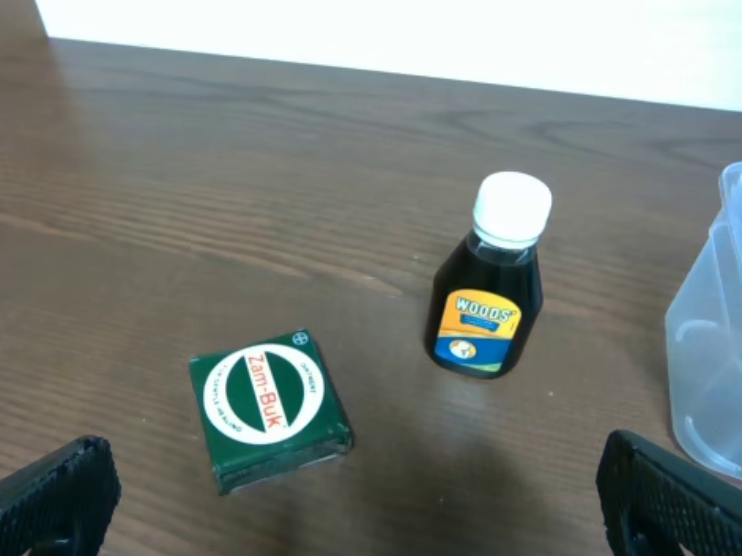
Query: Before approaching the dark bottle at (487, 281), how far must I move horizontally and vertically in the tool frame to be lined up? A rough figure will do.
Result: Right: 7 centimeters; down: 3 centimeters
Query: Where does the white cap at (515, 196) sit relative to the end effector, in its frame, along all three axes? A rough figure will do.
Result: Right: 7 centimeters; up: 1 centimeter; forward: 14 centimeters
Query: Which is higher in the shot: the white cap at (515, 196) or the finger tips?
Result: The white cap at (515, 196)
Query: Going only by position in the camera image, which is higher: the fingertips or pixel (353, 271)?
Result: Pixel (353, 271)
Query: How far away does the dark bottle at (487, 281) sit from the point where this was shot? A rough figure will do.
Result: Around 24 centimeters
